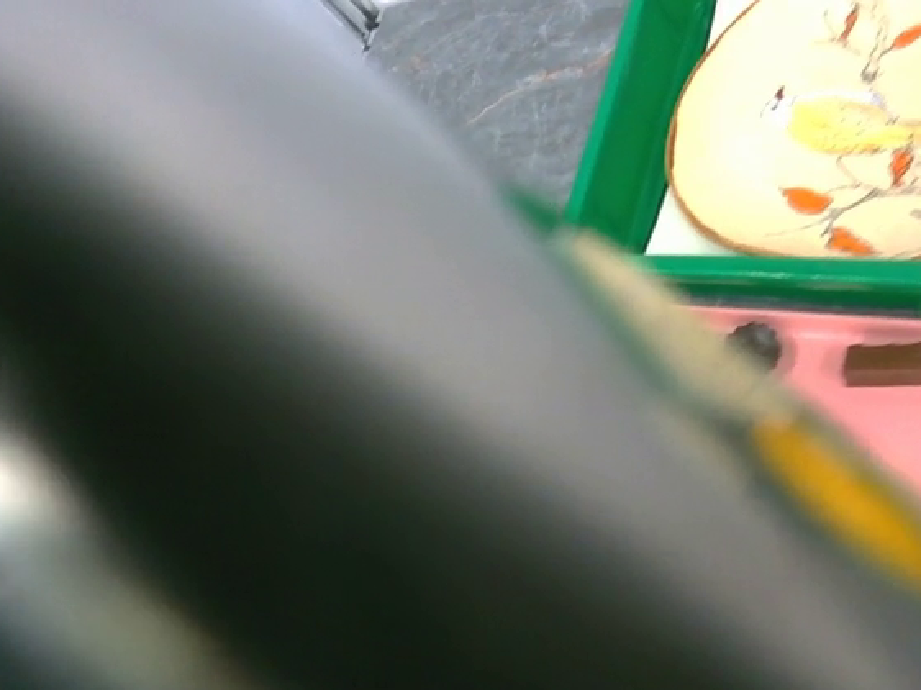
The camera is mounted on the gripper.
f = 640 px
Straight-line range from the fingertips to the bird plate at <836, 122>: 32.8 cm.
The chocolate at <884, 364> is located 25.2 cm from the end effector's fingertips.
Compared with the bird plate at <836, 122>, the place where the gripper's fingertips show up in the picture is lower.
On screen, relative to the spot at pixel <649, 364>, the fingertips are lower.
